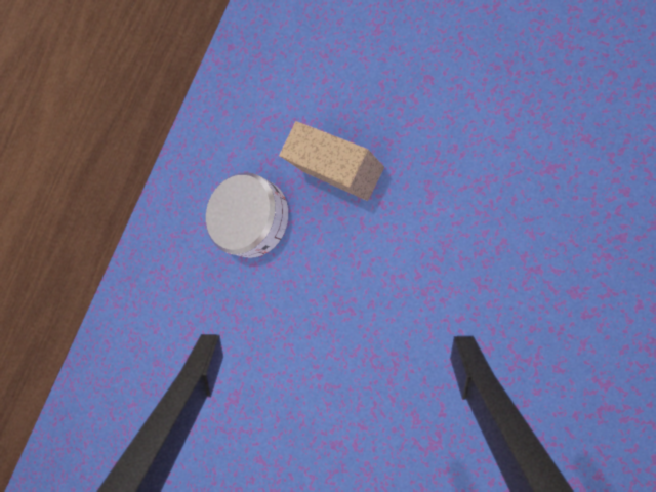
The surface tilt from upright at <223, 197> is 90°.
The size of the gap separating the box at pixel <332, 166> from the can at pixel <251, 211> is 1.2 in.
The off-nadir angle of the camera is 26°.
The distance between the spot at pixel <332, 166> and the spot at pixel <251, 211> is 3.9 in.
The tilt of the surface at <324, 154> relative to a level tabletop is 0°.
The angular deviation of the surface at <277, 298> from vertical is 90°.
